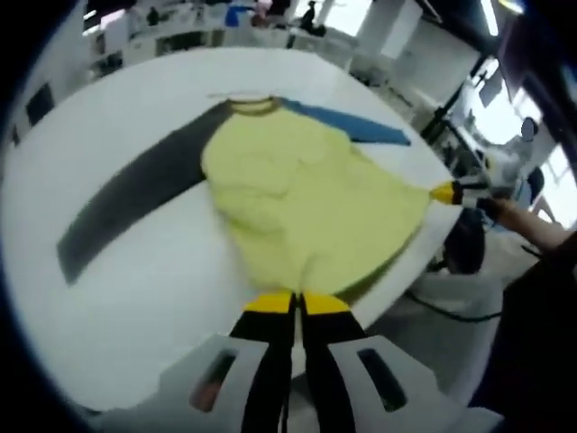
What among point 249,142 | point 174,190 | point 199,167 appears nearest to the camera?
point 174,190

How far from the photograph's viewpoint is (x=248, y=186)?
0.264 meters

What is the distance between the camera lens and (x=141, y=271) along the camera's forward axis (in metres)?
0.173

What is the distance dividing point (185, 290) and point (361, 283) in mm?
233

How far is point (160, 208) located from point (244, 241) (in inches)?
5.35

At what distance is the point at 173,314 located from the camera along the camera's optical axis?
0.164m

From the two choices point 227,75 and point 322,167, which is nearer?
point 322,167

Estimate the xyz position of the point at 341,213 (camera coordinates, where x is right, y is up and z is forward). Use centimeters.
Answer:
(6.4, -0.4, 26.8)

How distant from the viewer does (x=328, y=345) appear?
61 millimetres

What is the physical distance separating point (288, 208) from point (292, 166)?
8.9 centimetres

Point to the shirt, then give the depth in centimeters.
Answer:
(306, 198), 27.3 centimeters

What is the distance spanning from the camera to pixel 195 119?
32.4 centimetres

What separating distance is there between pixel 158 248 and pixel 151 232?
0.026m

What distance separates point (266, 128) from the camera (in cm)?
35.6

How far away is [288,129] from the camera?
0.371 metres

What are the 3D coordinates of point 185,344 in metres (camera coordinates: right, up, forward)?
(-0.125, -0.151, 0.150)

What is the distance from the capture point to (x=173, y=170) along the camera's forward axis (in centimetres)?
25.4

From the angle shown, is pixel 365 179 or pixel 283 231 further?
pixel 365 179
